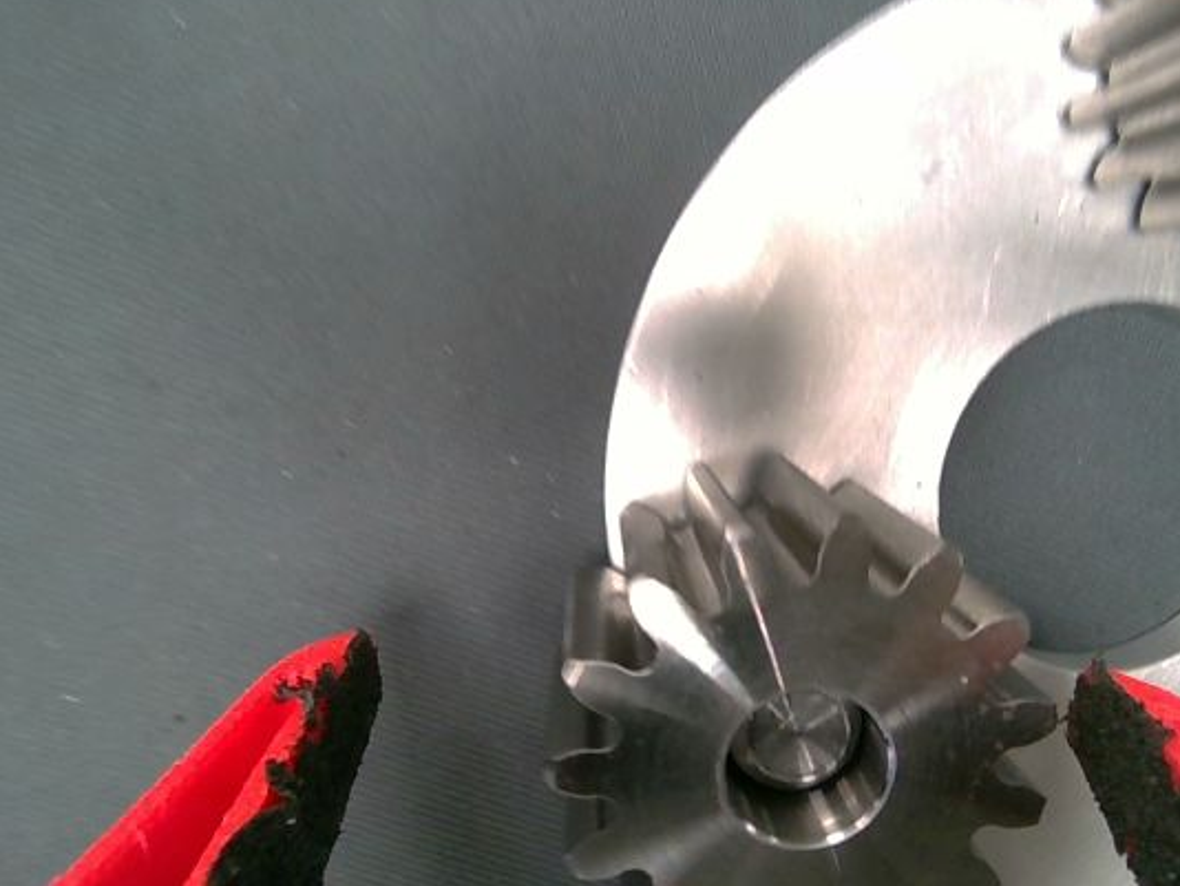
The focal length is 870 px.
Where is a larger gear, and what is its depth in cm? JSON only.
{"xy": [796, 778], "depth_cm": 8.9}
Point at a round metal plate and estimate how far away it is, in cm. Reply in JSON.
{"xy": [900, 219], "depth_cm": 10.6}
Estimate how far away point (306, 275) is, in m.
0.107
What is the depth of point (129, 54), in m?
0.101
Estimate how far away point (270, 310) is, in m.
0.108
